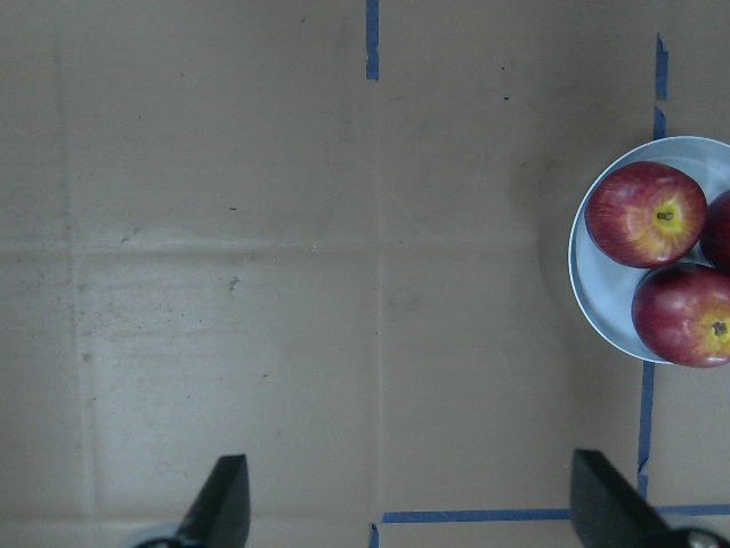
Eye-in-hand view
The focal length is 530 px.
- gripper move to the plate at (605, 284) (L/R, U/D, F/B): right by 18.1 cm, up by 2.2 cm, forward by 28.0 cm
